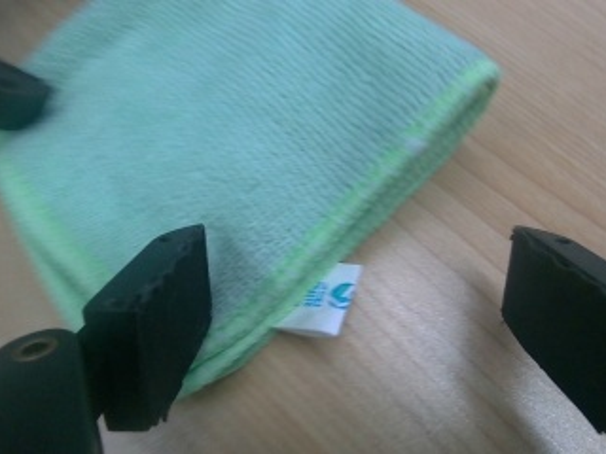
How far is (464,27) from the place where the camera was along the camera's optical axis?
0.501 ft

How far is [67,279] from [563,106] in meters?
0.157

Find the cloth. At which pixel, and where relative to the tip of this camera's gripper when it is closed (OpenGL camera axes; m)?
[233,122], offset (-0.032, 0.034, 0.004)

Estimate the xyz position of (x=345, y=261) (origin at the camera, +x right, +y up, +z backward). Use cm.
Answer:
(1.2, -1.0, -11.3)

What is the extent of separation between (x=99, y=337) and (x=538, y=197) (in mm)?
119

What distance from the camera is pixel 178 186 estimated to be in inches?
4.13

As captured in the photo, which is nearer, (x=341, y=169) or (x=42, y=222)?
(x=341, y=169)

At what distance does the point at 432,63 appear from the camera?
0.095m

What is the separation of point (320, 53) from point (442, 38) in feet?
0.099

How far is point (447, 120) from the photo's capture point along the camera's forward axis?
93 millimetres

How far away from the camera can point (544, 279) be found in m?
0.076

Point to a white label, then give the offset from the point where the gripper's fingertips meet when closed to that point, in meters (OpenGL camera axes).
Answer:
(326, 301), offset (-0.008, -0.012, 0.010)

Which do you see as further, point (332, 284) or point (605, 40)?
point (605, 40)

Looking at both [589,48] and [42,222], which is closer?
[42,222]

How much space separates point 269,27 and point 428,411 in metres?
0.109

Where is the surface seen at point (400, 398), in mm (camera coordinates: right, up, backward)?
(24, -42, -100)

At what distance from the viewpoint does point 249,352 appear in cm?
9.9

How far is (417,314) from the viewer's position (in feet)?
0.356

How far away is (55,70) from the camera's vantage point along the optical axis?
0.434 ft
